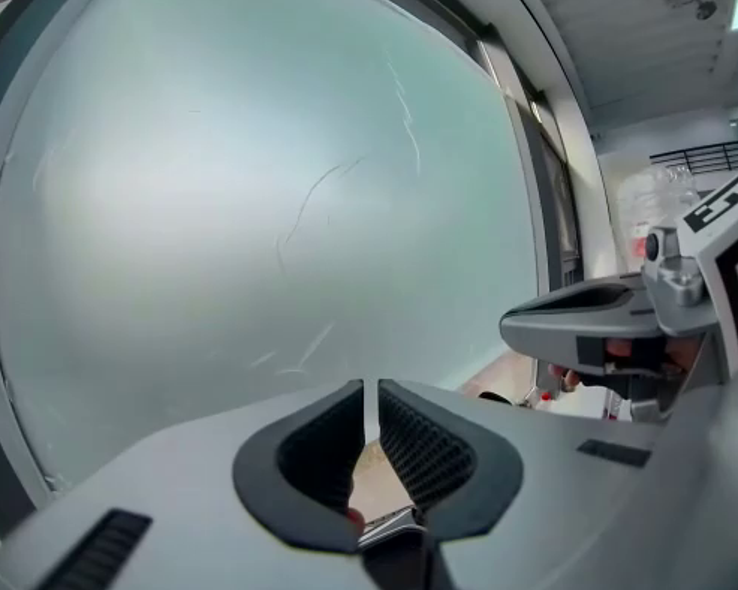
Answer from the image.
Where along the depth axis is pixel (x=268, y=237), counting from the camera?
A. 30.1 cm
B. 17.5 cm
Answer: A
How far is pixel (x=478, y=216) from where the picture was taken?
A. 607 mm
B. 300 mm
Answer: A
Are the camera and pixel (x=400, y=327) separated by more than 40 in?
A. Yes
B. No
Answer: B
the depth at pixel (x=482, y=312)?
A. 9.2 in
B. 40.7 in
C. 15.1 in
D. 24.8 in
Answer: D
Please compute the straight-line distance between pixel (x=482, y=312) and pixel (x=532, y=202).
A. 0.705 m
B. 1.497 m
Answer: A
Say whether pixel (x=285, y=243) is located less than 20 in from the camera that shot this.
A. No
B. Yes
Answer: B
